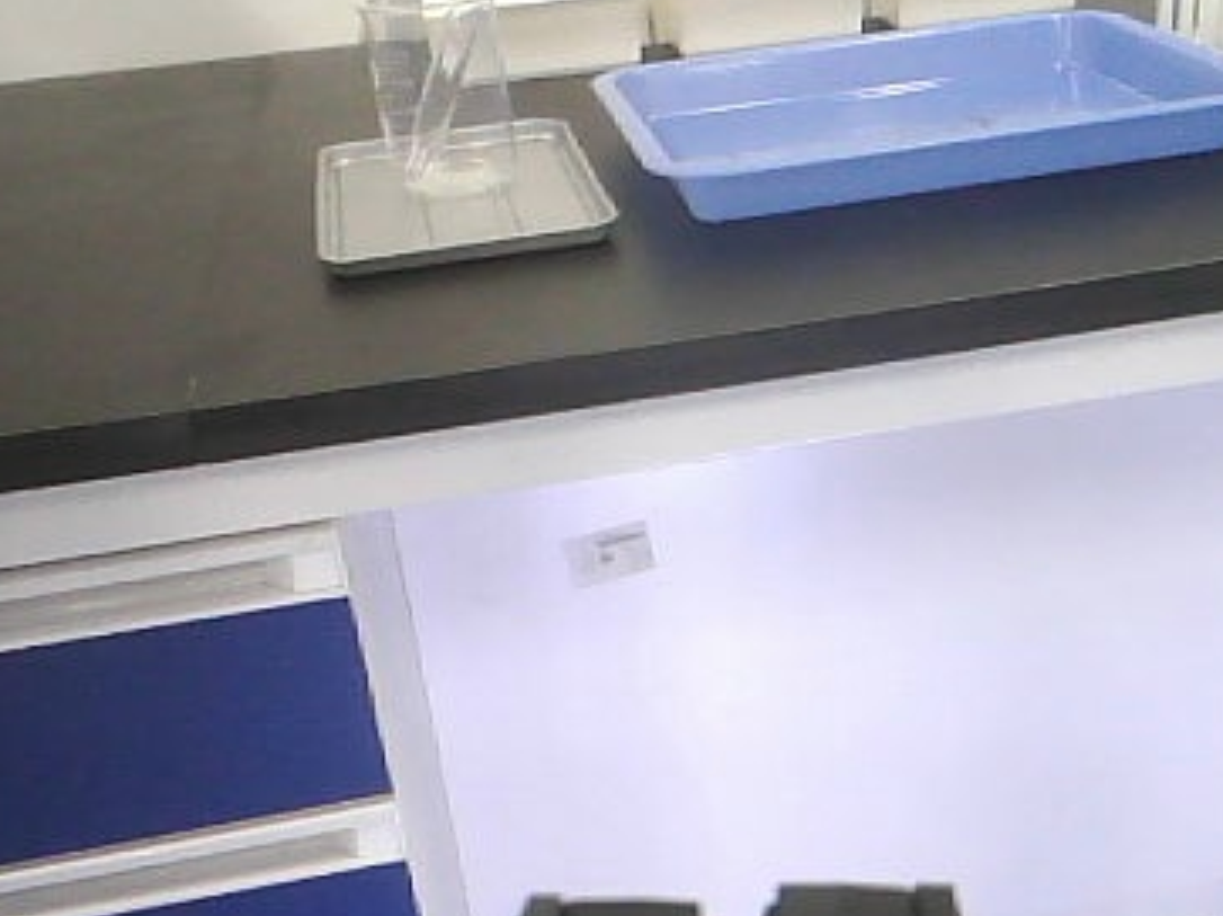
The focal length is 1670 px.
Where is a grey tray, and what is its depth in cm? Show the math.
Pixel: (545, 197)
Opposite edges: (320, 213), (591, 176)
Size in pixels = sqrt((591 - 320)**2 + (213 - 176)**2) = 274 px
Actual size ~ 14.3 cm
Depth = focal length * actual size / size in pixels = 1670 * 14.3 / 274 = 87.2 cm
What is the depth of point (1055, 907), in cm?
133.8
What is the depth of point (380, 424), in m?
0.664
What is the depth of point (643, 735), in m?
1.186
